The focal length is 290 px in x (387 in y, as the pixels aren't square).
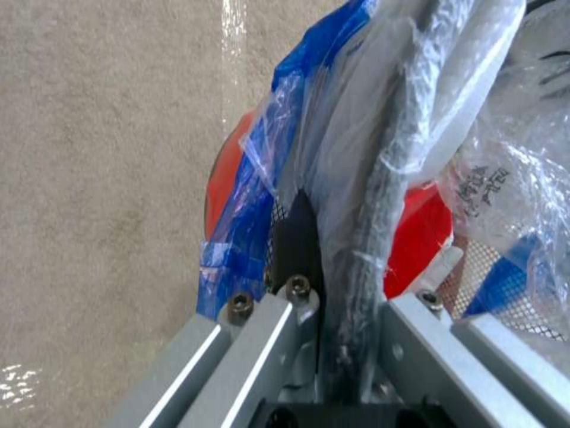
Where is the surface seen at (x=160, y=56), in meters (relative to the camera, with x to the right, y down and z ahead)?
(-0.179, -0.168, 0.416)

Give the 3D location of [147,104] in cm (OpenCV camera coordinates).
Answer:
(-19.1, -11.3, 40.2)

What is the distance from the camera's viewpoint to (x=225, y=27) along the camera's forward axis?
471 millimetres

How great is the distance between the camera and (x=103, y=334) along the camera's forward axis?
364mm

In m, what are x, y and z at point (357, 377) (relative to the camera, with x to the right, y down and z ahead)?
(0.022, 0.038, 0.089)

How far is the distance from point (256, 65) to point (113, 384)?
41.6 centimetres

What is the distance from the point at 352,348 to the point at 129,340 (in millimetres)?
381

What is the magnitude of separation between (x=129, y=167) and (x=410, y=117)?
1.272ft

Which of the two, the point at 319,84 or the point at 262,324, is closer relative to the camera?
the point at 262,324

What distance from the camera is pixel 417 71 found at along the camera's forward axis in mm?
85

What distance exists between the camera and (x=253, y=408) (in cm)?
6.7

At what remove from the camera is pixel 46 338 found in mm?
335

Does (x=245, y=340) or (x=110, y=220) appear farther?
(x=110, y=220)

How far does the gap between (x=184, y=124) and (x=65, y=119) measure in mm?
144

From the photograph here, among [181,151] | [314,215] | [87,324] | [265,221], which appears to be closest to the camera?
[314,215]

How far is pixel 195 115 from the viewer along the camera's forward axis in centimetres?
43.6

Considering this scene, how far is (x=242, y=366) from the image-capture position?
6.8 centimetres

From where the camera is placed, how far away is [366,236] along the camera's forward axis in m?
0.087

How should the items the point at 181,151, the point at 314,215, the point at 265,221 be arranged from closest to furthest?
1. the point at 314,215
2. the point at 265,221
3. the point at 181,151

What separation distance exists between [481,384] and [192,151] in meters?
0.422

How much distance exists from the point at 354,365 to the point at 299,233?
4.1cm

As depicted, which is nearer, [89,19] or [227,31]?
[89,19]

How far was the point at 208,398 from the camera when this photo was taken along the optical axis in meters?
0.061
